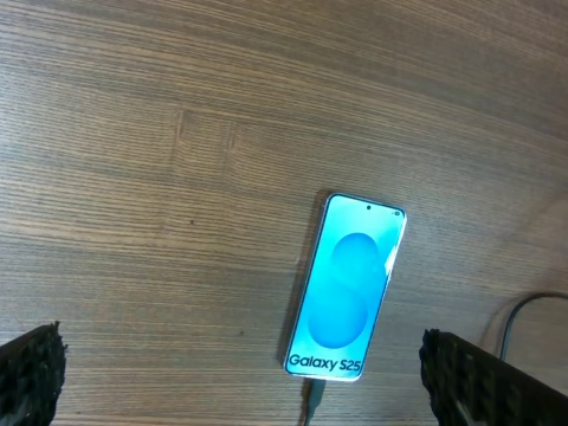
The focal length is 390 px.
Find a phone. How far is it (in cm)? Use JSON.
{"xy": [361, 230], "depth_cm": 29.5}
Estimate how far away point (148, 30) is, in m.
0.243
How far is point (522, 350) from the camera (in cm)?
37.5
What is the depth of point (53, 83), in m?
0.233
